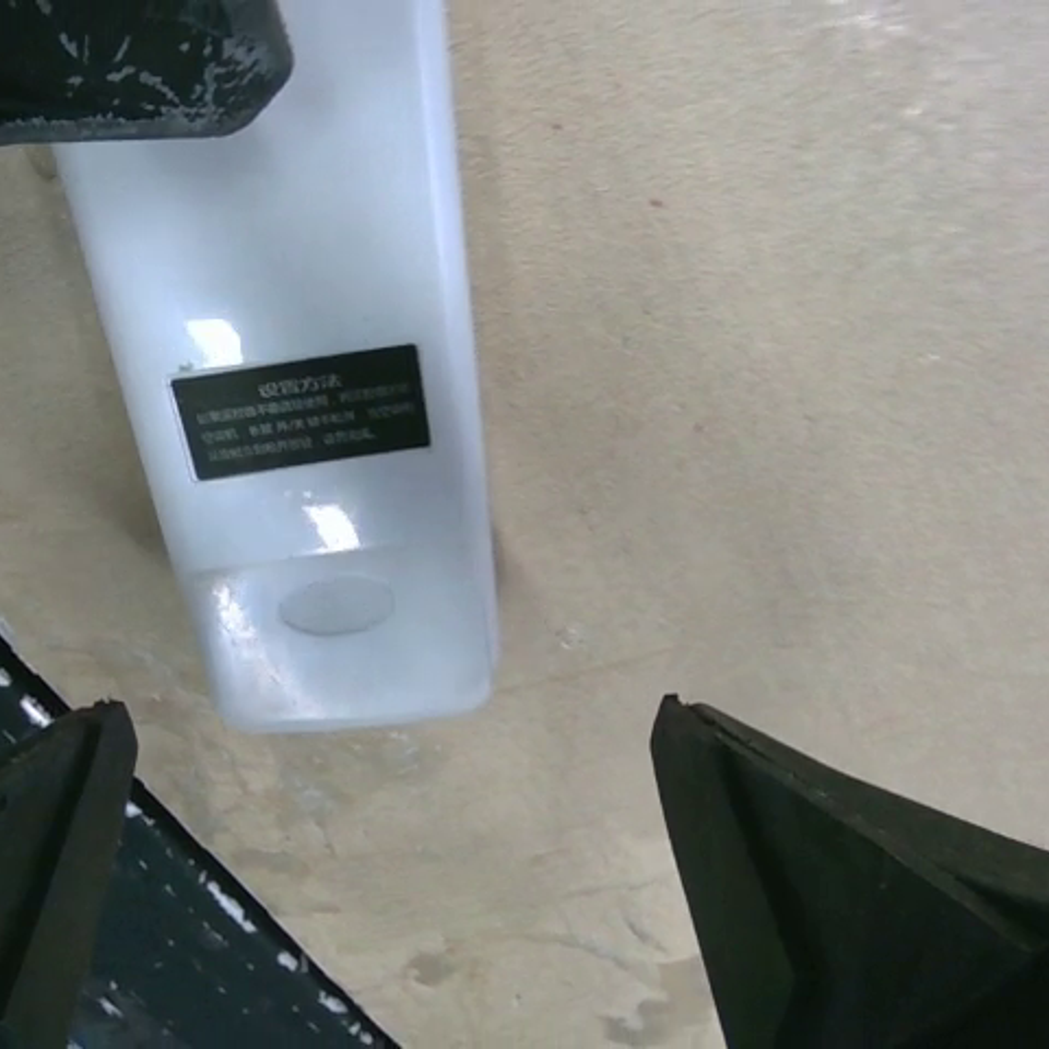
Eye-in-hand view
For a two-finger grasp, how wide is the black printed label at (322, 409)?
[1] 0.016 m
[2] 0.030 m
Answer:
[1] 0.016 m
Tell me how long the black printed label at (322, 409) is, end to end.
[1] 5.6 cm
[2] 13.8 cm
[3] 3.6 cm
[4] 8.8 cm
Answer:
[3] 3.6 cm
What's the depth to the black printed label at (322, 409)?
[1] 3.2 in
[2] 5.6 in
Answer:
[2] 5.6 in
